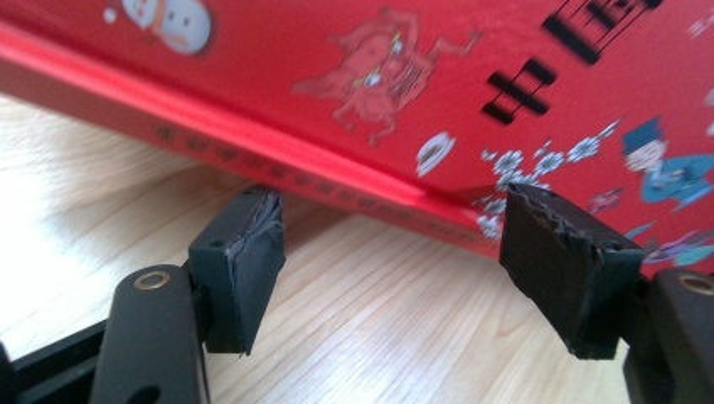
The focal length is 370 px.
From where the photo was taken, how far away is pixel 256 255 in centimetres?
8.1

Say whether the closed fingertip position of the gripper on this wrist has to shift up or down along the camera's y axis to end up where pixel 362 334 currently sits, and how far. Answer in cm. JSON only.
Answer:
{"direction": "down", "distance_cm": 4.9}

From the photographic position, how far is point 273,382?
0.384 feet

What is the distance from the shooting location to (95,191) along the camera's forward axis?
10.8 cm

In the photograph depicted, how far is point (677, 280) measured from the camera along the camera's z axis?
0.063 m

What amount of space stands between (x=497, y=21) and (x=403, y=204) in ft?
0.195

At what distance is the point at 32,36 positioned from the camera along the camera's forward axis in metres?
0.065

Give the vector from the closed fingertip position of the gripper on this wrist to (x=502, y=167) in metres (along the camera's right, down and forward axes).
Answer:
(0.036, -0.013, 0.002)

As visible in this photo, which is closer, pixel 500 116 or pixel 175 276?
pixel 175 276

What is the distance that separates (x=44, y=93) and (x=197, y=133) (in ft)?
0.102

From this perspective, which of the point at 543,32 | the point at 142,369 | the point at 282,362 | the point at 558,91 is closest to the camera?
the point at 142,369

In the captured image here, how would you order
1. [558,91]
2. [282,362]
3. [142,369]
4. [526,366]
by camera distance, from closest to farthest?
[142,369] < [558,91] < [282,362] < [526,366]

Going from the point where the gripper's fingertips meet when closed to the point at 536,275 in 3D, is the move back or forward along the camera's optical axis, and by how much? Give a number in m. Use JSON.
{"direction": "back", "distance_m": 0.025}

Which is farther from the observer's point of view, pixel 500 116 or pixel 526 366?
pixel 526 366

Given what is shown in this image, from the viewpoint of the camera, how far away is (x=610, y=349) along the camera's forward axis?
0.074m

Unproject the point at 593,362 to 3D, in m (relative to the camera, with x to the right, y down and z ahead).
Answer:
(0.139, 0.095, 0.213)

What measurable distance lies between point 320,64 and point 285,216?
2.59 inches

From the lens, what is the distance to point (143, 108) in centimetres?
8.5

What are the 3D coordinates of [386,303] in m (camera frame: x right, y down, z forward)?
(0.012, 0.042, 0.151)

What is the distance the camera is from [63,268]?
9.8cm

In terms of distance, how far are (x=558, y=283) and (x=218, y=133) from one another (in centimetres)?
8.7

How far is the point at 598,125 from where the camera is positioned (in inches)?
4.23

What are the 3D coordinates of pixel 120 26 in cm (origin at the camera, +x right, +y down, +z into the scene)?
(-5.2, -3.8, 7.9)

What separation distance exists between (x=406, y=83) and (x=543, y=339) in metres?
0.170

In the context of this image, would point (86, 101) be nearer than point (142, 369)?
No

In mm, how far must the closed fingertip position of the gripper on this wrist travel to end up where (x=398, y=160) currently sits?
15
